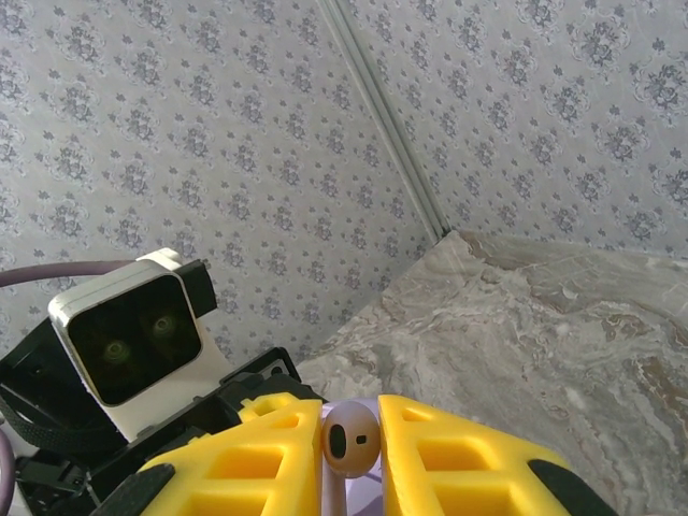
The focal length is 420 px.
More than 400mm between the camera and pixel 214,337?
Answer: Yes
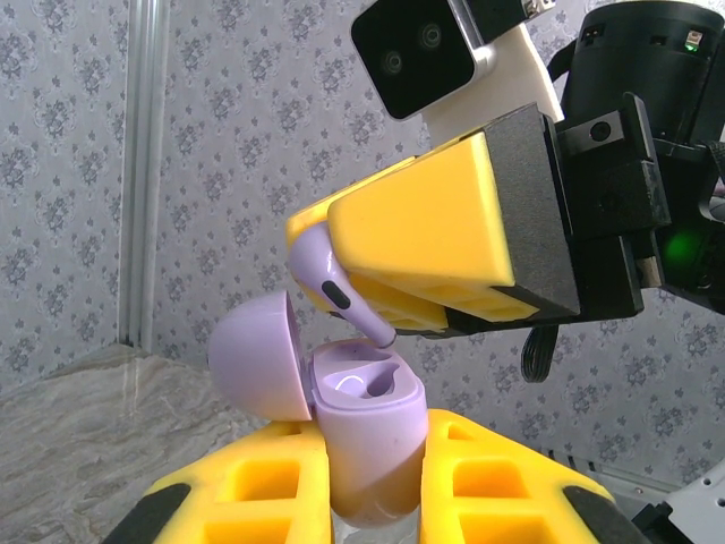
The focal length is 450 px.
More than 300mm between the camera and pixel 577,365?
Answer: Yes
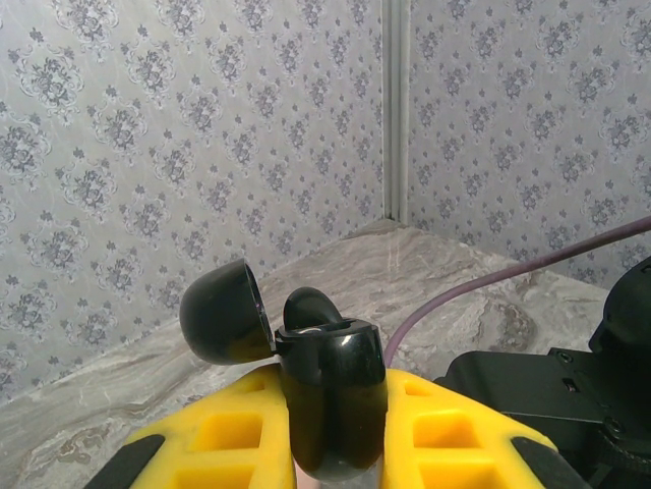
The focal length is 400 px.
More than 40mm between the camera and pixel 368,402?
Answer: Yes
